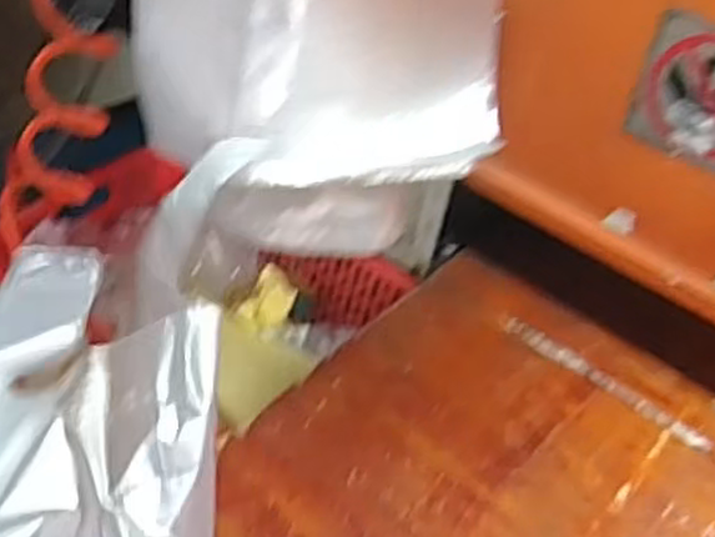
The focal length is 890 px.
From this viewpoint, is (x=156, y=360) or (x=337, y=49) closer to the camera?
(x=156, y=360)

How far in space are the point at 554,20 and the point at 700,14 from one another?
13.7 centimetres

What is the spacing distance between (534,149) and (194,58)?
46.7 cm

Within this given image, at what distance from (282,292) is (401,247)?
0.176 m

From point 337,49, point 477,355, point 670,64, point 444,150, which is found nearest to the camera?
point 337,49

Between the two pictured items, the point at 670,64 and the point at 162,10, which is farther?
the point at 670,64

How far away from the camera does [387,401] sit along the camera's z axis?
87.6 cm

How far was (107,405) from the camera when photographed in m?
0.432

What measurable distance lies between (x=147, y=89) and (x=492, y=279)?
1.746 ft

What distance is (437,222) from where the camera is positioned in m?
1.037

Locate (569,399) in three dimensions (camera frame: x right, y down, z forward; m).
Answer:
(0.211, 0.130, 0.906)

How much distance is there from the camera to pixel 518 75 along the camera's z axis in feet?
2.985

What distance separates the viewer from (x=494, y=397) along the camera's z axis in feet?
2.974

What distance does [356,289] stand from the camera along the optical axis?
1.140 meters

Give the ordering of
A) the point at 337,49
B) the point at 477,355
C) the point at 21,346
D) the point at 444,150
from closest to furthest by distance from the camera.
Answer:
the point at 21,346 < the point at 337,49 < the point at 444,150 < the point at 477,355

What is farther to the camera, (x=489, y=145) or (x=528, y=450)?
(x=528, y=450)

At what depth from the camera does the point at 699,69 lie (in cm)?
79.1

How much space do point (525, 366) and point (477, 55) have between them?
40.7cm

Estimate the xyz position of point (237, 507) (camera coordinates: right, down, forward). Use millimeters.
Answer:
(-104, 206, 761)

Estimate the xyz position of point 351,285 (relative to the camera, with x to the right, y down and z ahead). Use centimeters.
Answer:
(-0.9, 2.2, 114.2)

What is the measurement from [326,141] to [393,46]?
0.076 m

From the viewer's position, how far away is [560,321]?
39.81 inches

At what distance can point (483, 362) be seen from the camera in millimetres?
953
